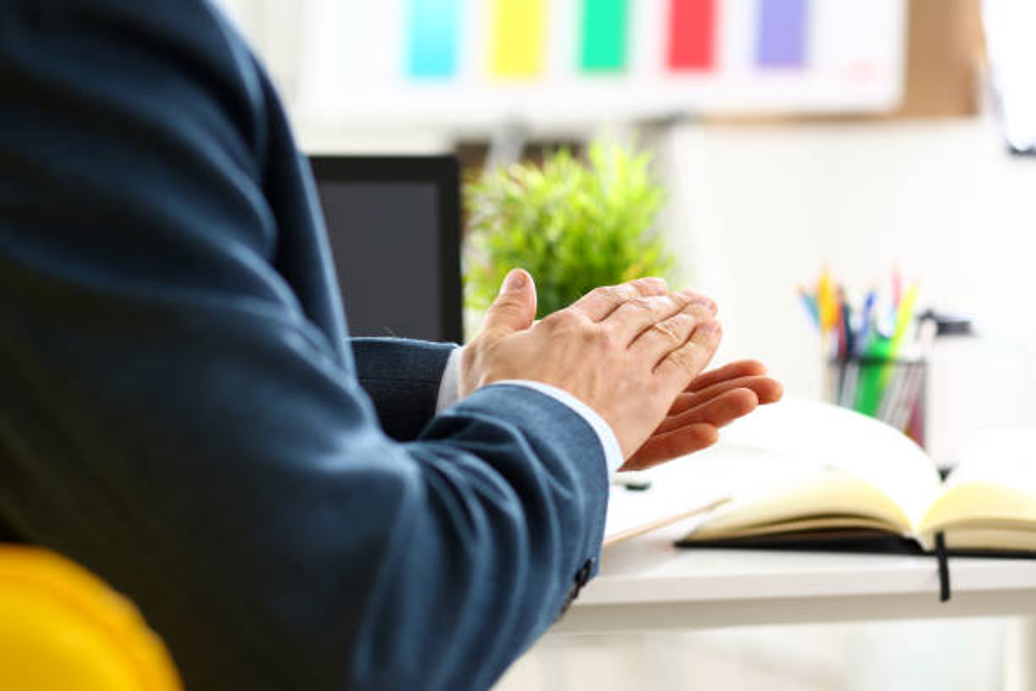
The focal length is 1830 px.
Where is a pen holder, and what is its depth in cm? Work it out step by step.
Location: (881, 390)
Edges: (828, 370), (923, 405)
Span in pixels = √((923 − 828)² + (405 − 370)²) = 101 px
True span ≈ 7.8 cm
Distance from the camera = focal length × true span / span in pixels = 1830 × 7.8 / 101 = 141.3 cm
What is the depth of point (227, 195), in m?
0.789
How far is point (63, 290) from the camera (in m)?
0.757
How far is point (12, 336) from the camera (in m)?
0.766
